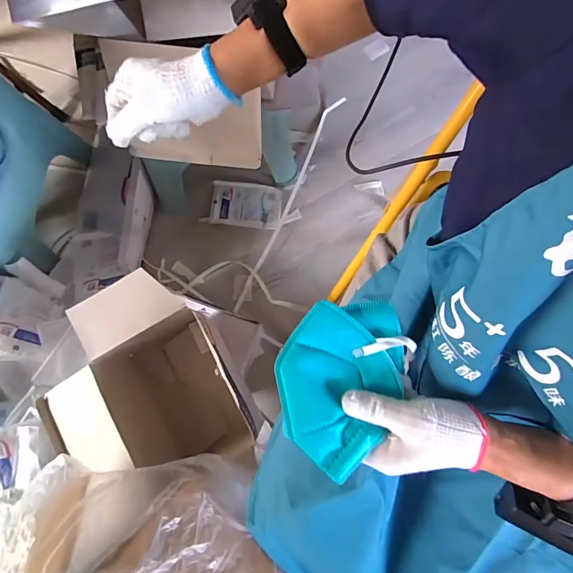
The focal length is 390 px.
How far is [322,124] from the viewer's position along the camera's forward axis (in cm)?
113.2

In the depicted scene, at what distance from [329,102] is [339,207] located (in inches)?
12.01

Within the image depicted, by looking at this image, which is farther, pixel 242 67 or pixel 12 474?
pixel 12 474

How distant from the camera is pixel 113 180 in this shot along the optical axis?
3.353ft

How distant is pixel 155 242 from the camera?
1.052 meters

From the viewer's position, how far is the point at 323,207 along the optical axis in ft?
3.605

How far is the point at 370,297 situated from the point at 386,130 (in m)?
0.823

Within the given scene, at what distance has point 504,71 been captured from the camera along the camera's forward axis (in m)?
0.236

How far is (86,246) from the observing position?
97.4cm

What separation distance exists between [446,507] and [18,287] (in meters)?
0.904

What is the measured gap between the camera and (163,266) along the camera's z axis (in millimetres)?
1057

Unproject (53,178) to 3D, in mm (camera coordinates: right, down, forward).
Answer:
(-660, -306, 1104)

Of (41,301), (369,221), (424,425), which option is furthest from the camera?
(369,221)

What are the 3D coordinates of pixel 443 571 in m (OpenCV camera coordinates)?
(0.184, 0.334, 0.457)

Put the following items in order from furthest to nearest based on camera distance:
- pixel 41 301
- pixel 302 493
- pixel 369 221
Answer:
1. pixel 369 221
2. pixel 41 301
3. pixel 302 493

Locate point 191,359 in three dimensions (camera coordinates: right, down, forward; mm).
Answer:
(-207, 159, 855)

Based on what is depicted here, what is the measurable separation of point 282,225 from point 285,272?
0.131 meters

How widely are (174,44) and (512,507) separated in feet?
2.468

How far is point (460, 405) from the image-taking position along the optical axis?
1.050ft

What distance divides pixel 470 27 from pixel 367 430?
293 mm

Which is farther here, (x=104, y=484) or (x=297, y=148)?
(x=297, y=148)

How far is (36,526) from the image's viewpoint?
0.475 metres
